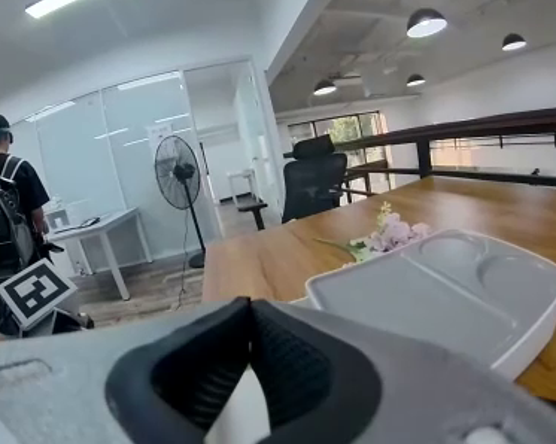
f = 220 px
straight-line distance the spot at pixel x=322, y=39 to the spot at pixel x=188, y=277 (meters) = 5.5
farther from lens, the spot at pixel x=160, y=257 or the spot at pixel x=188, y=277 = spot at pixel x=160, y=257
measured depth of the spot at pixel x=88, y=42 (meters) = 1.8
farther item, the spot at pixel x=191, y=24 vs the spot at pixel x=322, y=39 = spot at pixel x=322, y=39
Distance (the spot at pixel x=160, y=257, the spot at pixel x=146, y=212) (meters) = 0.6
the spot at pixel x=425, y=148 depth from viewpoint (meters) = 1.1
